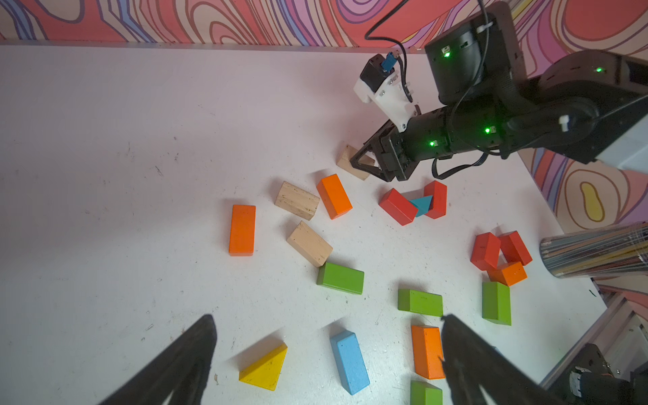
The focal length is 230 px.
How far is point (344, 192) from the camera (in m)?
0.362
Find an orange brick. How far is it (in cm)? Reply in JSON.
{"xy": [426, 335], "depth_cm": 32.6}
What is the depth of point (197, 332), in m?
0.083
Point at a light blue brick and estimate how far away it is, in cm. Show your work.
Location: (347, 355)
Edge pixels: (336, 366), (362, 358)
Apparent span = sqrt((362 - 336)^2 + (366 - 358)^2) = 27 px
True span: about 3.4 cm
Depth = focal length * true span / apparent span = 230 * 3.4 / 27 = 29.0 cm
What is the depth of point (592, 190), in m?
0.545
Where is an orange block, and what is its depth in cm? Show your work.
Location: (336, 201)
Edge pixels: (325, 178), (342, 214)
Apparent span = sqrt((342 - 325)^2 + (214 - 178)^2) = 40 px
True span: about 6.1 cm
Depth = focal length * true span / apparent span = 230 * 6.1 / 40 = 35.1 cm
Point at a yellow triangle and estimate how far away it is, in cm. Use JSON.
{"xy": [262, 373], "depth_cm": 25.3}
